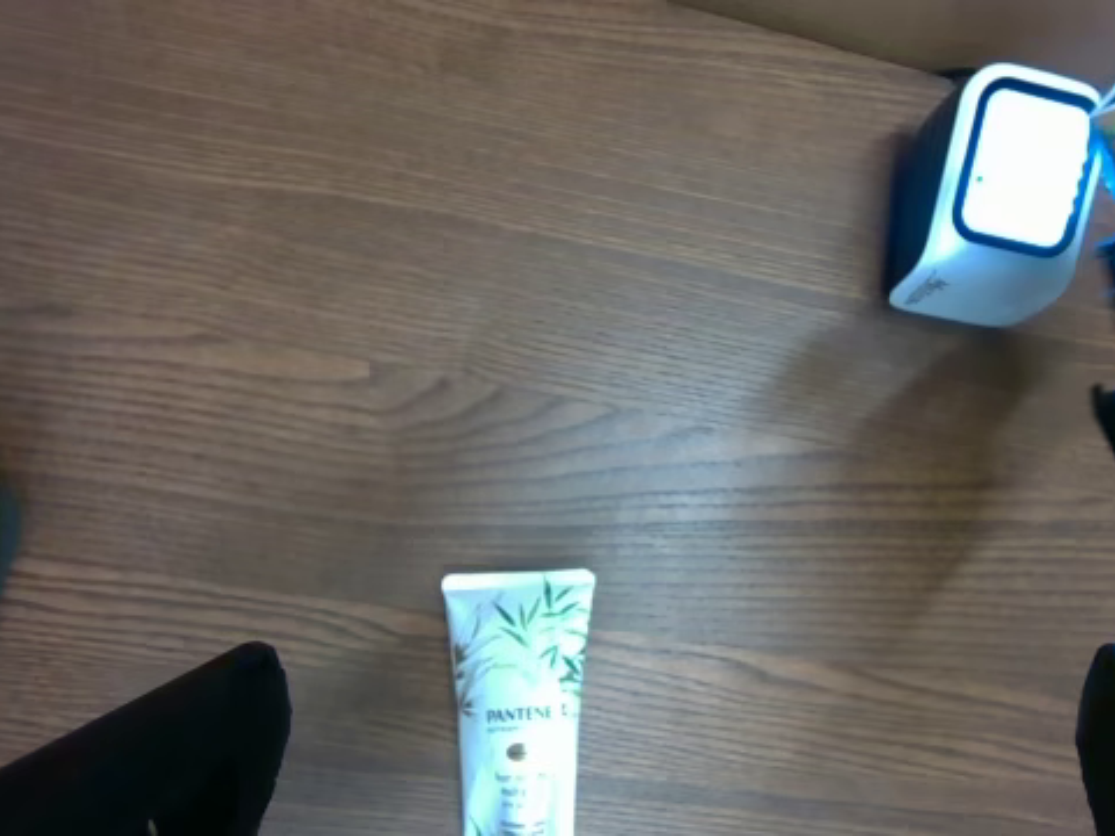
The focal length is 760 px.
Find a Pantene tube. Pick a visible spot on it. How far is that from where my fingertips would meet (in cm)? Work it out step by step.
Where the fingertips would meet: at (664, 687), depth ≈ 9.5 cm
Pantene tube: at (514, 611), depth ≈ 38.4 cm
Ahead = object depth - fingertip depth = 38.4 - 9.5 = 28.9 cm
Right of the fingertips ≈ -7.9 cm
Down from the fingertips ≈ 6.4 cm
Total distance = √(ahead² + right² + down²) = √(28.9² + (-7.9)² + 6.4²) = 30.6 cm
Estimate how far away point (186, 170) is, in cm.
39.3
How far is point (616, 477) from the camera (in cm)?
41.3
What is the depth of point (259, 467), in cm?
37.9
